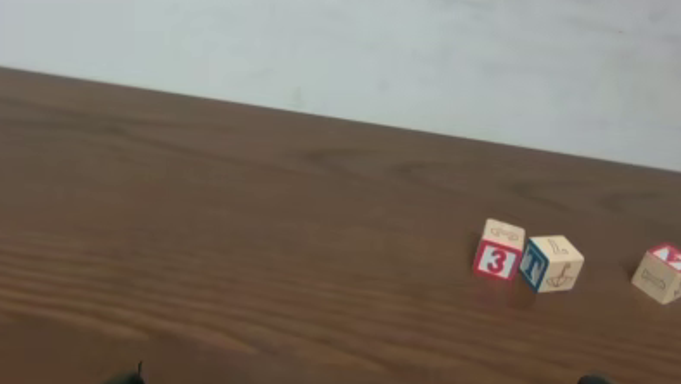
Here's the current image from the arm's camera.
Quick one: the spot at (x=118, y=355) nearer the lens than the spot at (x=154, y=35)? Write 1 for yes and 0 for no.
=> 1
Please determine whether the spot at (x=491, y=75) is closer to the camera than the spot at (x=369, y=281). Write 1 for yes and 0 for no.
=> 0
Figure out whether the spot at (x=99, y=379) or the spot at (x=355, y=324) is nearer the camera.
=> The spot at (x=99, y=379) is nearer the lens.
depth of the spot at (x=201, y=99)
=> Close to 61.2 cm.
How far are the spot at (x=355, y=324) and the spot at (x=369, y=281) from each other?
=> The distance is about 4.5 cm.
